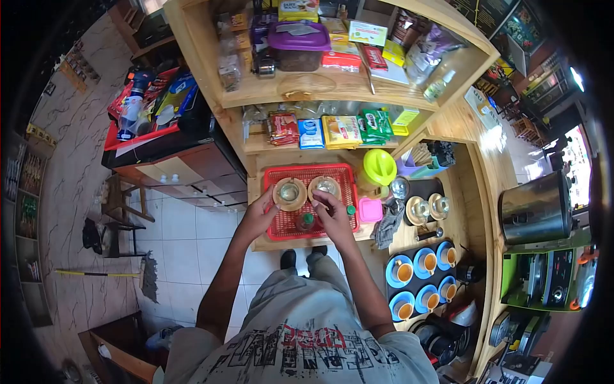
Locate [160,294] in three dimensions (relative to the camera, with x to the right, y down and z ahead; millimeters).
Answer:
(-1336, 870, 1305)

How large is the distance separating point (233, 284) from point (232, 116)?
1.336ft

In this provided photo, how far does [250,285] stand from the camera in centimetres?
145.4

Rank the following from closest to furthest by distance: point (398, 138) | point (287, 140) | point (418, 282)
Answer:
1. point (287, 140)
2. point (398, 138)
3. point (418, 282)

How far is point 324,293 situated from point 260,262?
1.105 m

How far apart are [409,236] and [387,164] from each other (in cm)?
39.9

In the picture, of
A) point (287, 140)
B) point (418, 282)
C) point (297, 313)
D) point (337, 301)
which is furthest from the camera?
point (418, 282)

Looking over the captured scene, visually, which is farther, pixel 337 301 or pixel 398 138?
pixel 398 138

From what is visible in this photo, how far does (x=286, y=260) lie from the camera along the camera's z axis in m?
1.464

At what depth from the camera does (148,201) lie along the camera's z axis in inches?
54.53

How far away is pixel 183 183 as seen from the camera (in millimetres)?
640

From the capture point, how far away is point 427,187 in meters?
0.855

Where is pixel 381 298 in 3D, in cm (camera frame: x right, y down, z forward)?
(19.0, 24.0, 41.6)

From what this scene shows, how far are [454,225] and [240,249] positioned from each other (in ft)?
3.492

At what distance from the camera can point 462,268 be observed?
0.737 meters

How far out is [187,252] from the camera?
4.654ft

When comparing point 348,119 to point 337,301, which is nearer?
point 337,301

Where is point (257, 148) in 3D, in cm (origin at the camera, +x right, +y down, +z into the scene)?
(-14.4, -16.4, 58.2)

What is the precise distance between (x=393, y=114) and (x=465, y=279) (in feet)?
2.890

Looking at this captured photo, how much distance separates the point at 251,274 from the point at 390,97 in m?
1.476

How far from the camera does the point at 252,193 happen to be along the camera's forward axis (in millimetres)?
798

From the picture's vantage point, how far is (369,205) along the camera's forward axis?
2.448ft

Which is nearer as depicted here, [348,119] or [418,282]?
[348,119]
